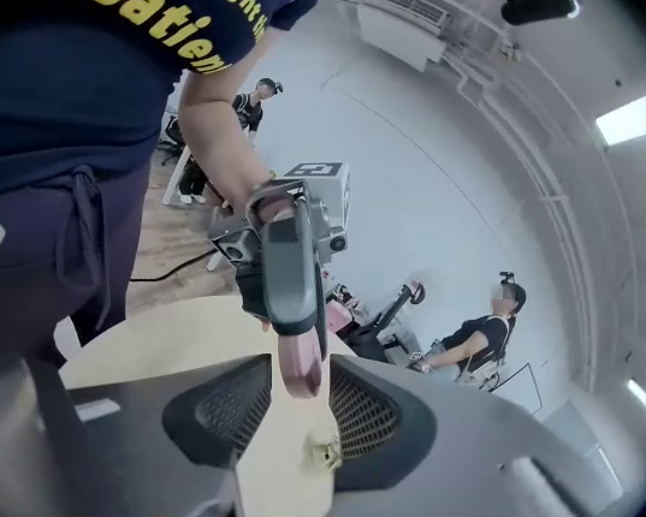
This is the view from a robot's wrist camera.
the tape measure at (303, 369) depth from viewpoint: 3 inches
the spot at (199, 342) observed depth: 11 inches
measured depth of the spot at (369, 280): 77 inches
range to the spot at (462, 196): 67 inches
farther object (the spot at (301, 425) | the spot at (413, 165)): the spot at (413, 165)
the spot at (213, 388)-the spot at (267, 148) closer to camera: the spot at (213, 388)
